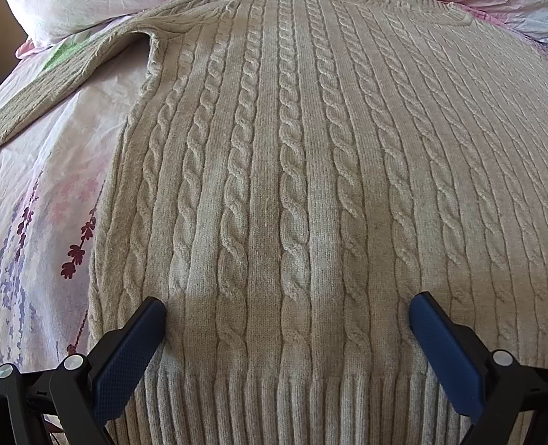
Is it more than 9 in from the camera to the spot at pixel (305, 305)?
No
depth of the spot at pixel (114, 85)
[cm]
The spot at pixel (114, 85) sits about 19.6 cm away.
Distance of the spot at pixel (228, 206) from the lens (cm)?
I'd estimate 12.8 cm.
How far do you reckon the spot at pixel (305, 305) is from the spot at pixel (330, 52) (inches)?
They're about 7.1 in apart.
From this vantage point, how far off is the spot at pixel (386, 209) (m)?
About 0.125 m from the camera.
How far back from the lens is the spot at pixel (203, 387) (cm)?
Looks like 9.4 cm.
